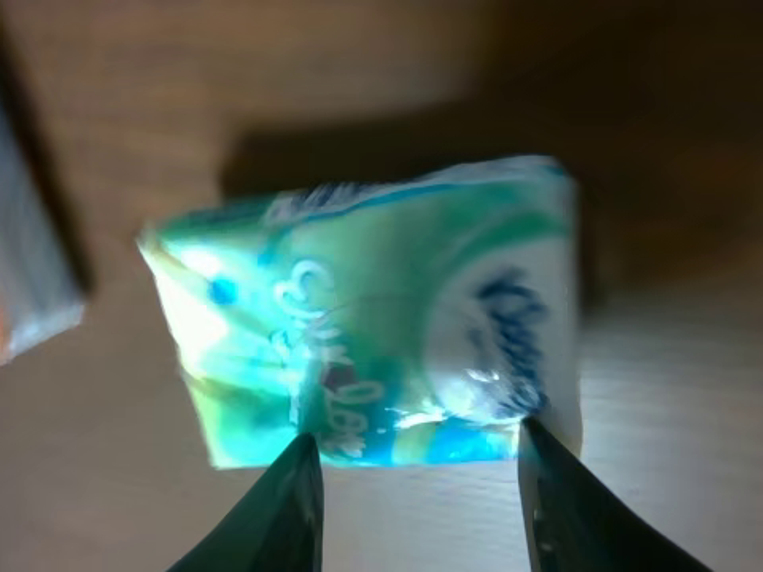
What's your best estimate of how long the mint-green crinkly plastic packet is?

Maybe 7.4cm.

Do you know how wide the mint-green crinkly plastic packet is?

5.1cm or so.

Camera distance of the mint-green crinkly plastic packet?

I'd say 8.7cm.

